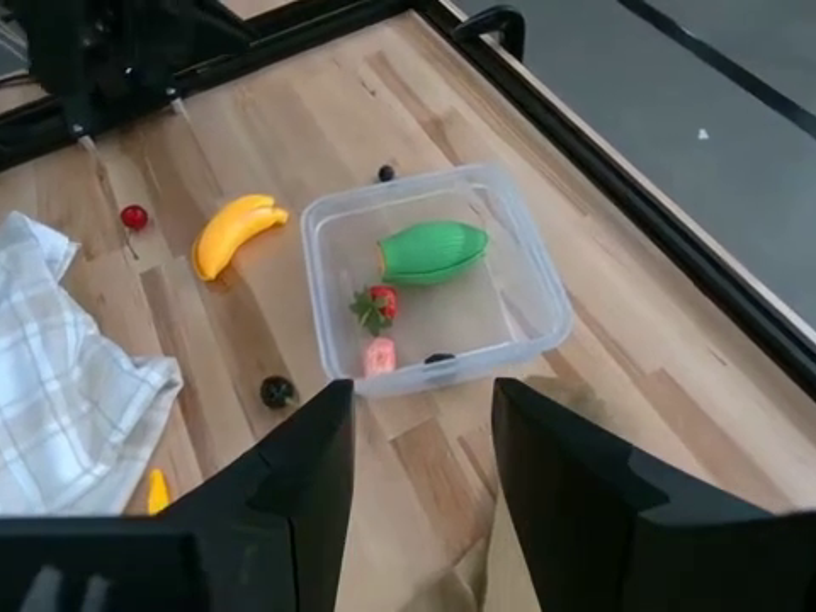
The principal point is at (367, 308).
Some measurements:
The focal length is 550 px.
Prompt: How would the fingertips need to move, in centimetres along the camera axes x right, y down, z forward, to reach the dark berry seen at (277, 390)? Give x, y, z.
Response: [-8.5, 4.4, 30.1]

